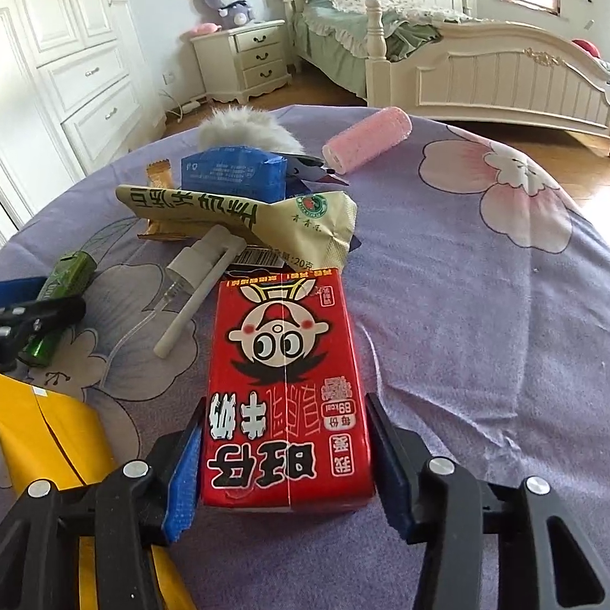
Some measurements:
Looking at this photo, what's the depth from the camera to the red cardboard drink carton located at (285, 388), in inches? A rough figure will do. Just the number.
4
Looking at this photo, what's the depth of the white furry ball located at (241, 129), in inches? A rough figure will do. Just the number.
7
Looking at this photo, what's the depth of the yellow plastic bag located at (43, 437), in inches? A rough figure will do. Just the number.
4
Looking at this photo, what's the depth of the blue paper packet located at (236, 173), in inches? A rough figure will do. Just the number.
7
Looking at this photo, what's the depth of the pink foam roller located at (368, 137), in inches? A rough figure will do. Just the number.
8
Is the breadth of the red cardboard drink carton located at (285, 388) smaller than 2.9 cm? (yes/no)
no
